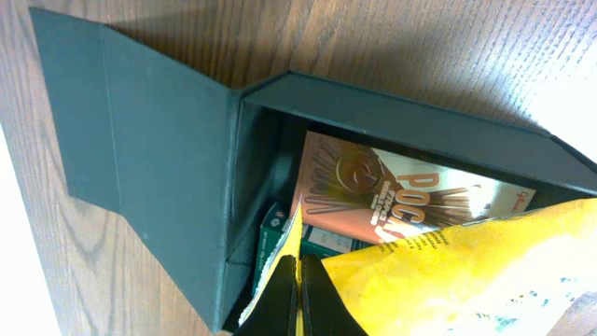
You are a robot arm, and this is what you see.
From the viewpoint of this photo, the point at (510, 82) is 0.18 m away.
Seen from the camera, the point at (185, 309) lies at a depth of 0.38 m.
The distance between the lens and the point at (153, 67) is 0.20 m.
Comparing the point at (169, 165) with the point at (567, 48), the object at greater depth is the point at (169, 165).
